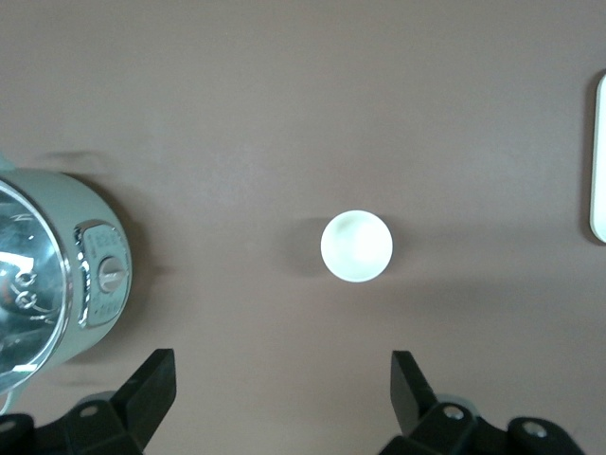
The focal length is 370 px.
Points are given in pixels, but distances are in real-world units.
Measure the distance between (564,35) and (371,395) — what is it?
519mm

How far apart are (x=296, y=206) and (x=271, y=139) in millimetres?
92

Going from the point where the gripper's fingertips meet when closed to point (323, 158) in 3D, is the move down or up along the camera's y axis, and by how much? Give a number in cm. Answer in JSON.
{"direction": "up", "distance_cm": 15.6}

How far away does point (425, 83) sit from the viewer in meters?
0.460

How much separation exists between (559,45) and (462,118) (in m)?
0.143

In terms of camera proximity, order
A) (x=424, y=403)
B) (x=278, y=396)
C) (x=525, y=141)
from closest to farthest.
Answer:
(x=424, y=403) → (x=525, y=141) → (x=278, y=396)

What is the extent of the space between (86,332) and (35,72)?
35.2 cm

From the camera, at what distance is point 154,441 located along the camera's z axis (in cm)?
51.8

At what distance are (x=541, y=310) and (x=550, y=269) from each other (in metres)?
0.055

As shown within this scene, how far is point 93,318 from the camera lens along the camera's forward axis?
0.402 metres

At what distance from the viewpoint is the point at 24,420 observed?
0.105 meters

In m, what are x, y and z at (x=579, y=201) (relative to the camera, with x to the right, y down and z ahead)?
(0.347, -0.038, 0.461)

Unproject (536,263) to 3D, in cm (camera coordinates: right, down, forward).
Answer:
(29.8, 4.2, 47.0)

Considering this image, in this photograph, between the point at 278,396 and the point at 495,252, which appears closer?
the point at 495,252

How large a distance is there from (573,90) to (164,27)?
20.61 inches

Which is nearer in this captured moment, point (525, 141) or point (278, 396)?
point (525, 141)

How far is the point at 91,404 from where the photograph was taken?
0.111m

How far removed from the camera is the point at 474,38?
1.486ft

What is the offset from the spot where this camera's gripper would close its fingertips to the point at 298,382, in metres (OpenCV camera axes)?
(0.000, 0.144, 0.335)

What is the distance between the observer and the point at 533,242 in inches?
18.43

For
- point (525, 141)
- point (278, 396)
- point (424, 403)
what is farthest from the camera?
point (278, 396)

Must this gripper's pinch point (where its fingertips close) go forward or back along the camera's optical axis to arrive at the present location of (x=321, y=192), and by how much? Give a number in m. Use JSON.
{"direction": "forward", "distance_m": 0.314}

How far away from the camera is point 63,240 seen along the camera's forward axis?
0.368 metres

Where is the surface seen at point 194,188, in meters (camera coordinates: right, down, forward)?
(-0.148, -0.058, 0.486)

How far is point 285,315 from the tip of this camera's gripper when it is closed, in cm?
33.3

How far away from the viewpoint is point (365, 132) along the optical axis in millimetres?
469
